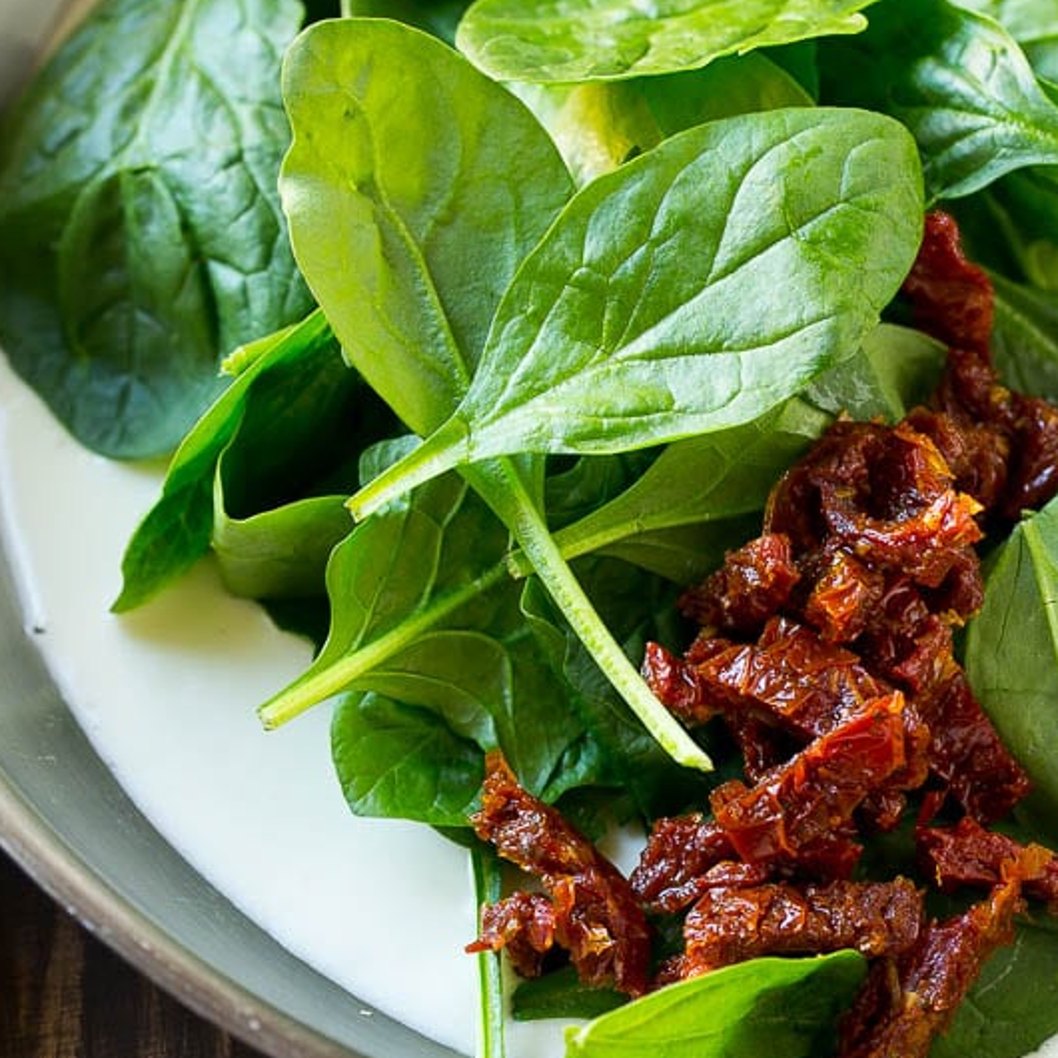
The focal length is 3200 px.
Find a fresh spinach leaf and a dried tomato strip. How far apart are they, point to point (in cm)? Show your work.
Fresh spinach leaf: at (434, 254), depth ≈ 39.1 cm
Dried tomato strip: at (905, 1023), depth ≈ 36.4 cm
Gap across the image ≈ 10.3 cm
Depth gap = 39.1 - 36.4 = 2.7 cm
Distance = √(gap across the image² + depth gap²) = √(10.3² + 2.7²) = 10.6 cm
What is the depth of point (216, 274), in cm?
43.9
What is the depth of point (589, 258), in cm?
38.0
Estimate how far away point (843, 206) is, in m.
0.38
